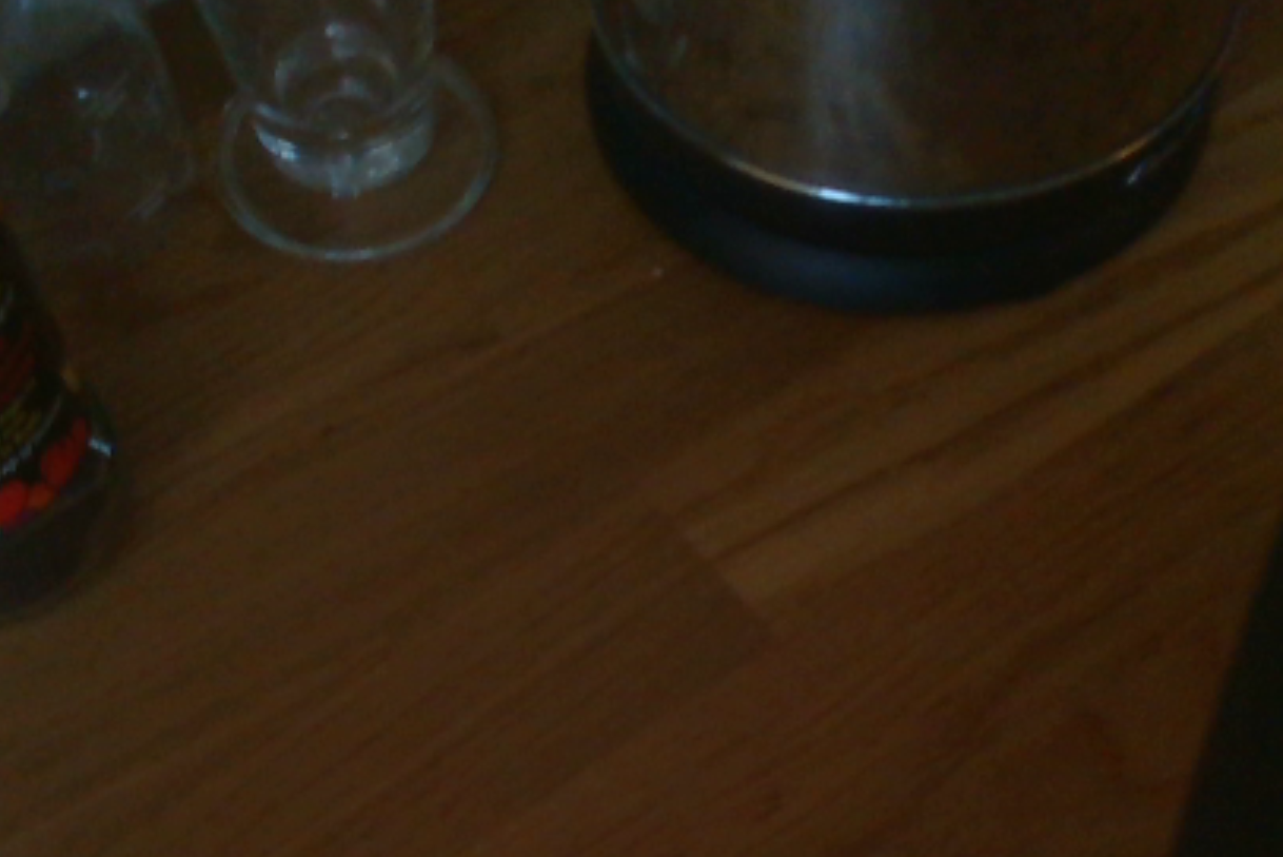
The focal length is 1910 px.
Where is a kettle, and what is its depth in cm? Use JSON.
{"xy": [905, 93], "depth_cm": 43.6}
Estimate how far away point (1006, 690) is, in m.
0.417
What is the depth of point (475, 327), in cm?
46.5
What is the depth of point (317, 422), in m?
0.452
